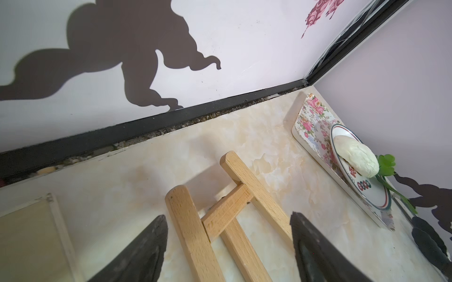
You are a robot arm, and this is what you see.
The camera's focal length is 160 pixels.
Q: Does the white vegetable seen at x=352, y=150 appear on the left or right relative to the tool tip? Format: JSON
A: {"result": "right"}
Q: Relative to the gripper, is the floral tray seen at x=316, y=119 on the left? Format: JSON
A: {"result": false}
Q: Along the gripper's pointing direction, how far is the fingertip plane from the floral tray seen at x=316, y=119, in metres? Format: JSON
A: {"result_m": 0.340}
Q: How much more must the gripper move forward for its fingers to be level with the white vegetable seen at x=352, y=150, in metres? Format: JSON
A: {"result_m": 0.239}
